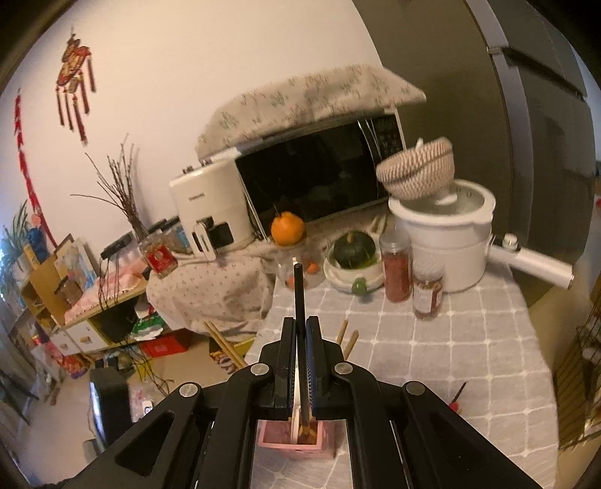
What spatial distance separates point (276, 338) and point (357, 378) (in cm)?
43.3

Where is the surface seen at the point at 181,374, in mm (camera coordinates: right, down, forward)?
(-545, 493, 856)

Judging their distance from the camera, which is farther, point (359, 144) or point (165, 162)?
point (165, 162)

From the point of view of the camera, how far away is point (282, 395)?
0.226 feet

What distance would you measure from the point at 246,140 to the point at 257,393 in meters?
0.526

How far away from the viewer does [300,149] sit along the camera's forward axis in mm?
520

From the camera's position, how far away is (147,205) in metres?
0.831

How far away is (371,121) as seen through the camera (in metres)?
0.494

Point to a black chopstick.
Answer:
[298, 296]

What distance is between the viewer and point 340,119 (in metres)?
0.491

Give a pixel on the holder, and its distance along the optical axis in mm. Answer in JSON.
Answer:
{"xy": [285, 438], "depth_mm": 259}

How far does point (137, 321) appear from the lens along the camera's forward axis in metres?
0.835

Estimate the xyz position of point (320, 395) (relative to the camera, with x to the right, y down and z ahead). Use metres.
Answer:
(0.006, 0.044, 0.069)

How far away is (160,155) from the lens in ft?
2.429

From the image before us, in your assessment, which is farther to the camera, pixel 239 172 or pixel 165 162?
pixel 165 162

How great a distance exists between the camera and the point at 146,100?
606 millimetres

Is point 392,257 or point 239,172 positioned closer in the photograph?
point 392,257

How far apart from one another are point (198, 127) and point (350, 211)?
66.3 cm

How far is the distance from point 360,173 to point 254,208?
0.969ft
